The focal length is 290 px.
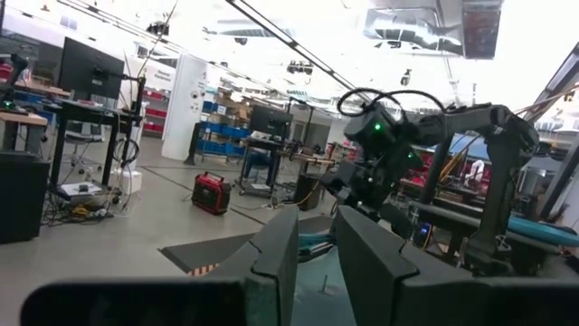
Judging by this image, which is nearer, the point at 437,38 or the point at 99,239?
the point at 99,239

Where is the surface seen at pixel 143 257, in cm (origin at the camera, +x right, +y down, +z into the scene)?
(-103.5, 63.7, 202.3)

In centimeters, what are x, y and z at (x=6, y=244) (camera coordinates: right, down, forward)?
(-185.3, 50.6, 188.6)

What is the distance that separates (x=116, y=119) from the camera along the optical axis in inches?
113.89

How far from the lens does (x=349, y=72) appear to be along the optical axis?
4.847 meters

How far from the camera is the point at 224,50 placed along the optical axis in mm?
4996

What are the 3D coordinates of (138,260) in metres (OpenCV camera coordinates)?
(-1.043, 0.641, 1.978)

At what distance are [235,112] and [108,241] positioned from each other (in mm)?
3369

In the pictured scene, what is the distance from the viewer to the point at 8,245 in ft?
6.185

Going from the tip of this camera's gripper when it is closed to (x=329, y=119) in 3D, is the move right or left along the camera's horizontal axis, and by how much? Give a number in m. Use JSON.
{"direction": "right", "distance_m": 0.619}

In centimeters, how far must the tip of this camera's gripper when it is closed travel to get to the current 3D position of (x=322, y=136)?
486.7

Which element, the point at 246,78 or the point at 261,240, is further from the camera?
the point at 246,78

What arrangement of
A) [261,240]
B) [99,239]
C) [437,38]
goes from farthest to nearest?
[437,38]
[99,239]
[261,240]

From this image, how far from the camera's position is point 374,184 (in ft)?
1.532

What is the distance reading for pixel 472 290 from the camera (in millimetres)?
38

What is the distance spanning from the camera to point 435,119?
1.638 ft

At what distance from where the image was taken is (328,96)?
516.7 centimetres

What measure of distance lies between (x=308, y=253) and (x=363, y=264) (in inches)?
23.43

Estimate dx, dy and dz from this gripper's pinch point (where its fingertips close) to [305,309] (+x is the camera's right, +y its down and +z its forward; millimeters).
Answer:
(10, 204, 345)

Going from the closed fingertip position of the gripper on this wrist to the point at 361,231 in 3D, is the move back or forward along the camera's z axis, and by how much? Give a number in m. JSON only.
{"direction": "back", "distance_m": 0.028}

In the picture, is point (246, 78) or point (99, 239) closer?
point (99, 239)

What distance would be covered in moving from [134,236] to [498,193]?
2.427 meters

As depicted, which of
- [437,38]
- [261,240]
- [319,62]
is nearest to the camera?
[261,240]

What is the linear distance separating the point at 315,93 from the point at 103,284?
5.310 meters

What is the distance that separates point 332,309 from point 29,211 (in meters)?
2.355

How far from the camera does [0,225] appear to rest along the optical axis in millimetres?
1839

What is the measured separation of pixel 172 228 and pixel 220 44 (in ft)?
11.662
